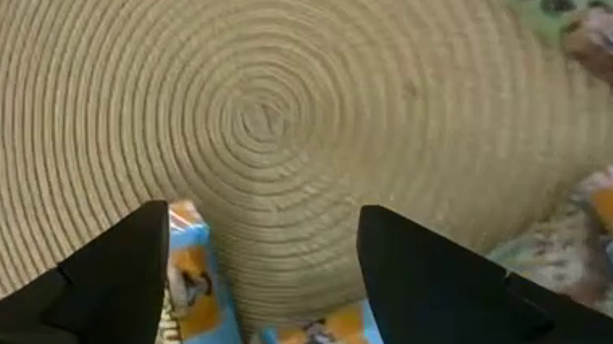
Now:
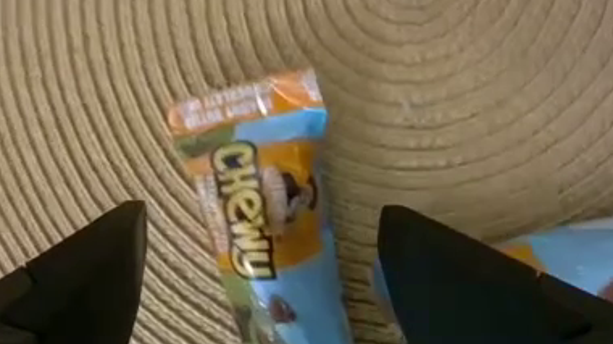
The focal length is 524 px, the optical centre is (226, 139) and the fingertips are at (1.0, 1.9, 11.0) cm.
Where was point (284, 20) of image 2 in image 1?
[186, 157]
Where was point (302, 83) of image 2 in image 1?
[187, 208]
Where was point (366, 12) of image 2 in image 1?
[239, 146]
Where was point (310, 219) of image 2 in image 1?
[207, 302]
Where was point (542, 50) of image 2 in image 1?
[359, 161]
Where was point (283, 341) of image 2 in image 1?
out of view
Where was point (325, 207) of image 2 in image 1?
[222, 291]
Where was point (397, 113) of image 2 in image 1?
[269, 217]
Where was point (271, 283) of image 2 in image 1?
out of view
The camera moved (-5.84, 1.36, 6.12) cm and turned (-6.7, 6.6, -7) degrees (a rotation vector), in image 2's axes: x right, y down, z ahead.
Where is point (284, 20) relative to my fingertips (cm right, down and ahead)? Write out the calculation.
In image 1: (186, 157)
Lens distortion: small
Without the rotation = (186, 157) rotated by (6.7, -6.6, 7) degrees = (126, 87)
Shift in x = 126 - 284 = -158 px
Pixels from centre = 126 - 226 = -100 px
Depth = (focal length * move right - pixels from centre * move ahead) / shift = (524 * (-5.84) - (-100) * 6.12) / (-158) = (-3060.16 - (-612)) / (-158) = -2448.16 / (-158) = 15.5 cm
Right of the camera = (x - centre x) * depth / focal length = (284 - 226) * 15.5 / 524 = 1.7 cm
Down from the camera = (y - centre y) * depth / focal length = (20 - 139) * 15.5 / 524 = -3.5 cm
Offset = (right, down, depth) - fingertips = (1.7, -3.5, 15.5) - (1.0, 1.9, 11.0) = (0.7, -5.4, 4.5) cm
Between the fingers? no
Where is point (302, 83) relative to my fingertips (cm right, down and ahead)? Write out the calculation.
In image 1: (187, 208)
Lens distortion: small
Without the rotation = (187, 208) rotated by (6.7, -6.6, 7) degrees = (122, 138)
Shift in x = 122 - 302 = -180 px
Pixels from centre = 122 - 226 = -104 px
Depth = (focal length * move right - pixels from centre * move ahead) / shift = (524 * (-5.84) - (-104) * 6.12) / (-180) = (-3060.16 - (-636.48)) / (-180) = -2423.68 / (-180) = 13.5 cm
Right of the camera = (x - centre x) * depth / focal length = (302 - 226) * 13.5 / 524 = 2.0 cm
Down from the camera = (y - centre y) * depth / focal length = (83 - 139) * 13.5 / 524 = -1.4 cm
Offset = (right, down, depth) - fingertips = (2.0, -1.4, 13.5) - (1.0, 1.9, 11.0) = (1.0, -3.3, 2.5) cm
Between the fingers? no
